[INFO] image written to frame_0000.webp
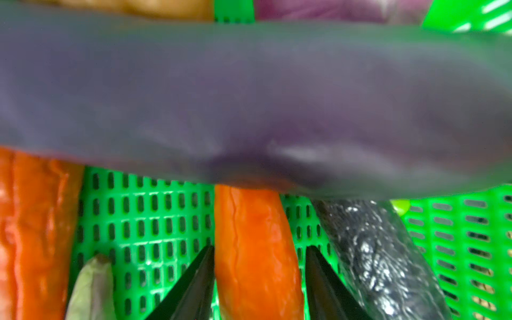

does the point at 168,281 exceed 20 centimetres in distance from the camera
No.
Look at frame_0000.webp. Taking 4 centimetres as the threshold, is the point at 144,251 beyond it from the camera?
Yes.
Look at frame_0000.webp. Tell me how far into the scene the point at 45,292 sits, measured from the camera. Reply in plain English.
From where the picture was taken, the point at 45,292 is about 7.0 centimetres away.
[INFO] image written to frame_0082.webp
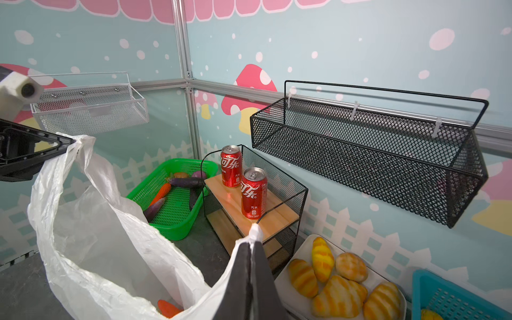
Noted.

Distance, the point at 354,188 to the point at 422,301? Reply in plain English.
The 3D distance between the point at 354,188 and the point at 422,301 comes to 36.6 centimetres.
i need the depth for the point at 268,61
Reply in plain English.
The point at 268,61 appears at a camera distance of 55.0 centimetres.
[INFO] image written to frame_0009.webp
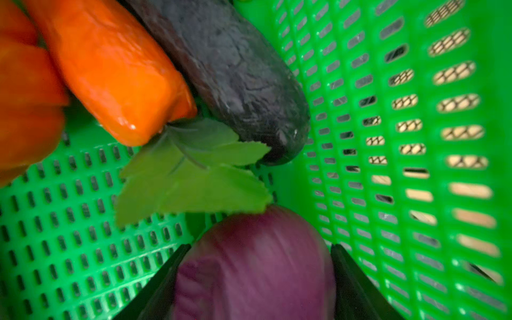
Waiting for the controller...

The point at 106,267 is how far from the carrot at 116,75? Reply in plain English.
The segment joining the carrot at 116,75 and the point at 106,267 has a length of 9.2 centimetres.
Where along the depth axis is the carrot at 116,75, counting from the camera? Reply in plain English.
The distance from the camera to the carrot at 116,75 is 6.5 centimetres.
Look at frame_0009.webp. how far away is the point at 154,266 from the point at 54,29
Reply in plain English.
The vector from the point at 54,29 to the point at 154,266 has a length of 10.6 centimetres.
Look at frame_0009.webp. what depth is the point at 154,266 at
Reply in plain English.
In camera coordinates, the point at 154,266 has a depth of 9.9 centimetres.
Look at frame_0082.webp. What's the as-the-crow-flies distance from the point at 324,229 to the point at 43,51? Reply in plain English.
The direct distance between the point at 324,229 and the point at 43,51 works out to 97.8 centimetres.
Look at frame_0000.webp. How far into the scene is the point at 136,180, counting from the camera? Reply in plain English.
The point at 136,180 is at a depth of 9.6 centimetres.
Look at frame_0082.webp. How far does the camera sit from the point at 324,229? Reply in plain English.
The camera is separated from the point at 324,229 by 59.6 centimetres.
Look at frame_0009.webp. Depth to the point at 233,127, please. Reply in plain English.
The camera is separated from the point at 233,127 by 7.8 centimetres.
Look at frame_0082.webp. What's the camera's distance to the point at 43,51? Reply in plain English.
In camera coordinates, the point at 43,51 has a depth of 50.6 centimetres.
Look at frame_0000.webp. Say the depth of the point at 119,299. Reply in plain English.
The depth of the point at 119,299 is 9.1 centimetres.
